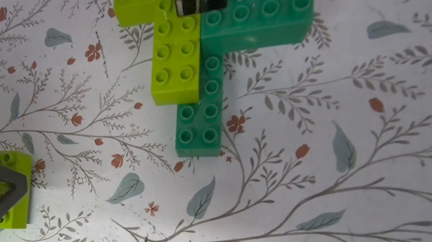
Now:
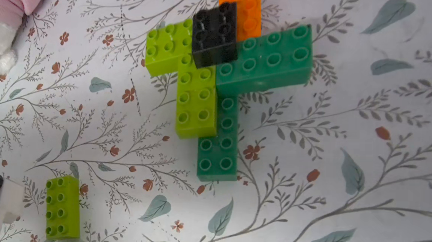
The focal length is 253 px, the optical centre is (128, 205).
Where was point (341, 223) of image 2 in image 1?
[330, 204]
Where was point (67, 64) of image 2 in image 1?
[16, 10]
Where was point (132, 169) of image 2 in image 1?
[98, 142]
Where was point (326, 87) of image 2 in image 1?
[319, 51]
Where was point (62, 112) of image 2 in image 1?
[10, 70]
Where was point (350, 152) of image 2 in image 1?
[342, 126]
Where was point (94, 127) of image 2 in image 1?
[52, 91]
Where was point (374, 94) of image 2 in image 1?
[369, 60]
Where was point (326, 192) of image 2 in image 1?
[315, 170]
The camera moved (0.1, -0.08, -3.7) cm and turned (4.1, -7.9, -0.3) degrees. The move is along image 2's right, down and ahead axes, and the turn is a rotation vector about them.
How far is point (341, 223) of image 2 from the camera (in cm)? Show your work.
Same point in image 1: (330, 204)
Lens distortion: small
Without the rotation = (330, 204) rotated by (-4.1, 7.9, 0.3) degrees = (395, 225)
Parallax in x = 395 - 341 = 54 px
Pixels from centre = 395 - 128 = 267 px
Depth = (focal length * move right - pixels from centre * move ahead) / parallax = (253 * 0.1 - 267 * (-3.7)) / 54 = (25.3 - (-987.9)) / 54 = 1013.2 / 54 = 18.8 cm
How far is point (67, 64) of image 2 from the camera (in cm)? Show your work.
Same point in image 1: (16, 10)
Lens distortion: small, but non-square pixels can throw off triangulation
Depth by eye ≈ 33.5 cm
